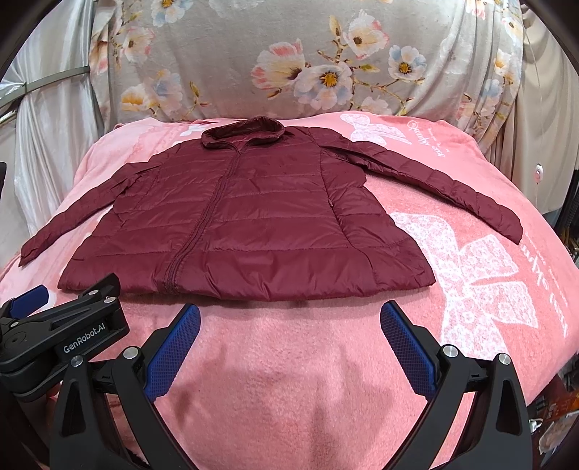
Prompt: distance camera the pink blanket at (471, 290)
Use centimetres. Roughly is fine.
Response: Around 21 cm.

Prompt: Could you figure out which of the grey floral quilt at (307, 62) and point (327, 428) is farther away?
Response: The grey floral quilt at (307, 62).

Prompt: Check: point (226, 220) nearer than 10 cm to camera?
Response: No.

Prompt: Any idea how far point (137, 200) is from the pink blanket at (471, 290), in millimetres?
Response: Around 565 mm.

